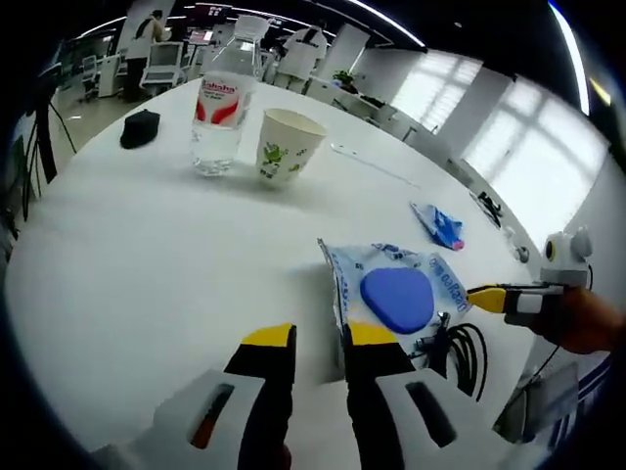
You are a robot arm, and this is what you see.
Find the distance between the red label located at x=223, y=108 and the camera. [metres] 0.148 metres
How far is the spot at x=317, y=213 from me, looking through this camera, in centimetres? 24.2 centimetres
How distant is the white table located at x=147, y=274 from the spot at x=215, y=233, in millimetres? 72 millimetres
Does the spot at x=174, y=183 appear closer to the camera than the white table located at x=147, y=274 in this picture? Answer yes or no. no
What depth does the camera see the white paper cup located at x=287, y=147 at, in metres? 0.194 metres
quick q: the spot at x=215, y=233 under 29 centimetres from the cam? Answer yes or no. yes
